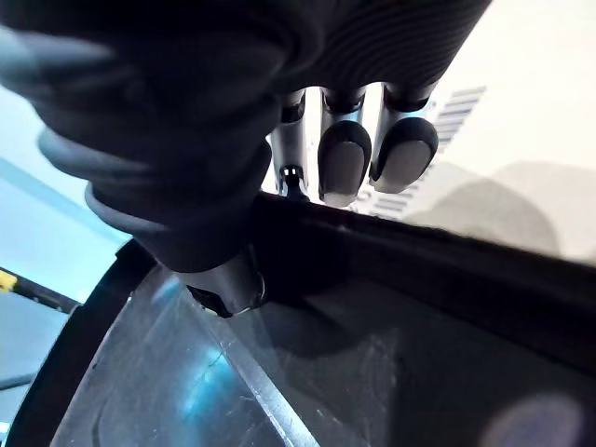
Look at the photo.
Estimate how far from the lens the point at (x=196, y=266) is. Use inches.
2.7 in

how far away is the point at (x=498, y=275) from the camera in this shot
Use inches.
3.4 in

Tell which is farther away: the point at (x=225, y=85) or the point at (x=333, y=115).
The point at (x=333, y=115)

How distant is the point at (x=498, y=275) from the point at (x=576, y=262)? Use inches.
0.8 in

